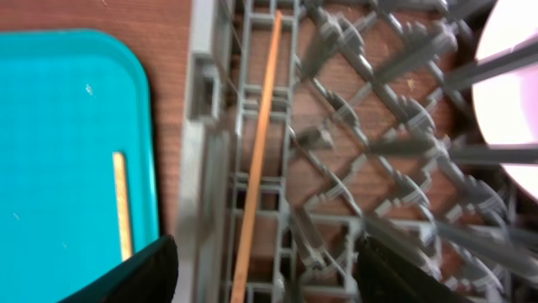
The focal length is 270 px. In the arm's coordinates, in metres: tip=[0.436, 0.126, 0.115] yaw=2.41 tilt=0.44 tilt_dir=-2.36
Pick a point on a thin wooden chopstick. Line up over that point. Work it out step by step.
Thin wooden chopstick: pixel (253, 192)
Spot straight below the gripper: (263, 199)
Gap right in the image ~ -0.007 m
Gap up in the image ~ 0.007 m
Image right, in the arm's axes = (cos(yaw), sin(yaw)) = (cos(2.41), sin(2.41)) = (-0.744, 0.668)
Image up, in the arm's axes = (-sin(yaw), cos(yaw)) = (-0.668, -0.744)
Move = gap right * image right + gap up * image up = -0.007 * (-0.744, 0.668) + 0.007 * (-0.668, -0.744) = (0.001, -0.010) m
New position = tip + move = (0.436, 0.126) + (0.001, -0.010) = (0.437, 0.116) m
Distance to move = sqrt(0.001**2 + (-0.010)**2) = 0.010 m
Lined up already (within 0.02 m)? 0.010 < 0.02, so yes
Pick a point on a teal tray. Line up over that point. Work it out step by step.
Teal tray: pixel (76, 114)
Spot straight below the gripper: (263, 199)
Gap right in the image ~ -0.147 m
Gap up in the image ~ 0.065 m
Image right, in the arm's axes = (cos(yaw), sin(yaw)) = (cos(2.41), sin(2.41)) = (-0.744, 0.668)
Image up, in the arm's axes = (-sin(yaw), cos(yaw)) = (-0.668, -0.744)
Move = gap right * image right + gap up * image up = -0.147 * (-0.744, 0.668) + 0.065 * (-0.668, -0.744) = (0.066, -0.147) m
New position = tip + move = (0.436, 0.126) + (0.066, -0.147) = (0.502, -0.021) m
Distance to move = sqrt(0.066**2 + (-0.147)**2) = 0.161 m
Lined up already (within 0.02 m)? 0.161 >= 0.02, so no
